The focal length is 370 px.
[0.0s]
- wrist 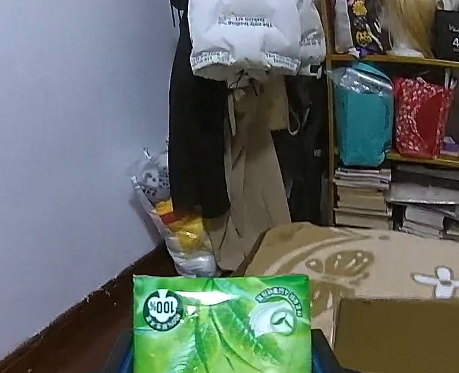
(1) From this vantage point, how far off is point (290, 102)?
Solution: 51.0 inches
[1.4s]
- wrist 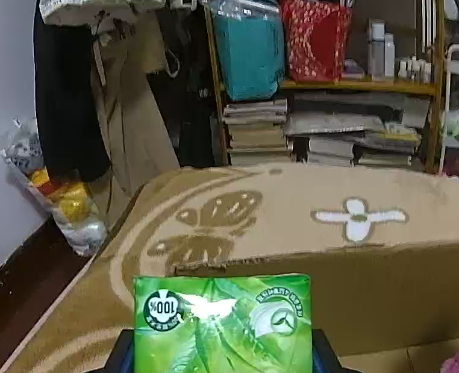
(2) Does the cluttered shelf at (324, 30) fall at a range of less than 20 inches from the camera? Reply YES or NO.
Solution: NO
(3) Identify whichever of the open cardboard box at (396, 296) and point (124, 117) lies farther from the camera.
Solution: point (124, 117)
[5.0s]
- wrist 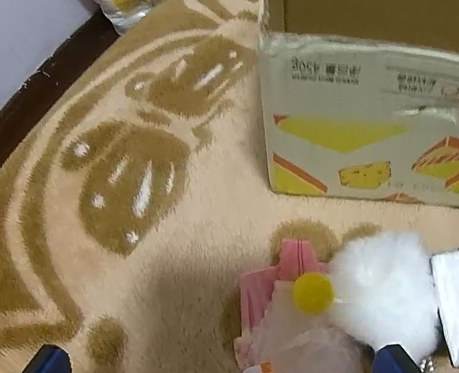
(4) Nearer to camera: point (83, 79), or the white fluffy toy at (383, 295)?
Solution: the white fluffy toy at (383, 295)
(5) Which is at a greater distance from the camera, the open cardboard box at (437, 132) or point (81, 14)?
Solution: point (81, 14)
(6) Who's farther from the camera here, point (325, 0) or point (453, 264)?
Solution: point (325, 0)
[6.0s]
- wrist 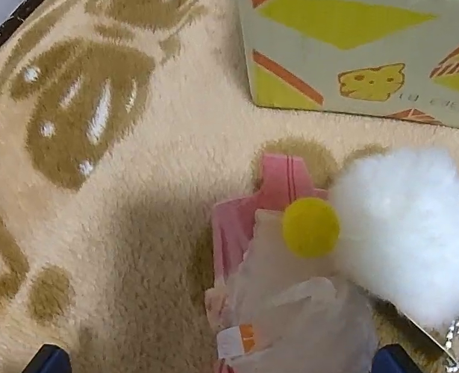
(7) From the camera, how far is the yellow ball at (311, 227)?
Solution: 3.8 inches
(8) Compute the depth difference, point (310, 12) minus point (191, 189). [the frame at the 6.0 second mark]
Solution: -1.6 inches
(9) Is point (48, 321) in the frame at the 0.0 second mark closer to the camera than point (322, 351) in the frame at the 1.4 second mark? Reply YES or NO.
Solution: NO
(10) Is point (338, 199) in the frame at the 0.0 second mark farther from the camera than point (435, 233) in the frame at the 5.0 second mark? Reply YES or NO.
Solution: YES
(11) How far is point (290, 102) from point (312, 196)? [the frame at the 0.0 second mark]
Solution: 13.5 inches
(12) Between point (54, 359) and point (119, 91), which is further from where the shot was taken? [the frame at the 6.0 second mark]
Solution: point (119, 91)
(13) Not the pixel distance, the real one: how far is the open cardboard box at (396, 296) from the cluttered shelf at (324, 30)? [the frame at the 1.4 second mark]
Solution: 37.0 inches
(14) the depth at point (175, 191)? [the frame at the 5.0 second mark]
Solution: 8.9 inches
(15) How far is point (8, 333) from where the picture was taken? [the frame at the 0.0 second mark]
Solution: 34.8 inches
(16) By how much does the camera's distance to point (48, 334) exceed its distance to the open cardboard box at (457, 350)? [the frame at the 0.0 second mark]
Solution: 26.8 inches
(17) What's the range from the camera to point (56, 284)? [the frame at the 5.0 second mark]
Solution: 8.2 inches
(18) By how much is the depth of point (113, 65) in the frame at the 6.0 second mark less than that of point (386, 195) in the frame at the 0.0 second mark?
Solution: 39.3 inches
